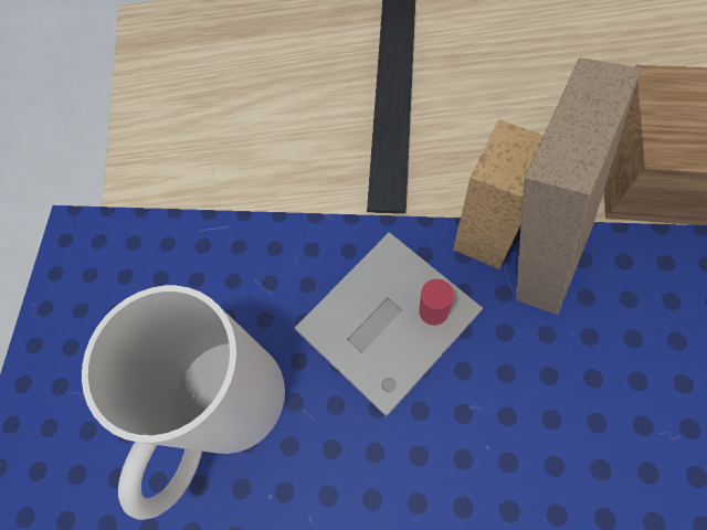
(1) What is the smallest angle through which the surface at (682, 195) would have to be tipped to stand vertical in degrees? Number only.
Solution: 0
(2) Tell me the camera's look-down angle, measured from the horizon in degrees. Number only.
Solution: 68
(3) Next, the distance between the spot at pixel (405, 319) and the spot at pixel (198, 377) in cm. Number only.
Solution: 14.3
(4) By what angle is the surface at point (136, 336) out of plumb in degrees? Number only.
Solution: 0
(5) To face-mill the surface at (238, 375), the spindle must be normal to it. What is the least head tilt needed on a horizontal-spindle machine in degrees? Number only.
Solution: 1
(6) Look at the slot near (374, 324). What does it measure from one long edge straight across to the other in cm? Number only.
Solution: 1.3
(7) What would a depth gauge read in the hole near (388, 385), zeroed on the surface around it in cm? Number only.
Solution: 0.4
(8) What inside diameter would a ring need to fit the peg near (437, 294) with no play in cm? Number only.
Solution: 2.0
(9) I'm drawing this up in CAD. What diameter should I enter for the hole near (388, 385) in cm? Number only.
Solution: 0.9
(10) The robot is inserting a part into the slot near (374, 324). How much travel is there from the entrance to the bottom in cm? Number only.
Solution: 0.4
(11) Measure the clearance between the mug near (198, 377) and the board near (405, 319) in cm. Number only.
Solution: 2.3
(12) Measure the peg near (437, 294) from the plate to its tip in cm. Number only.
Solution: 3.6
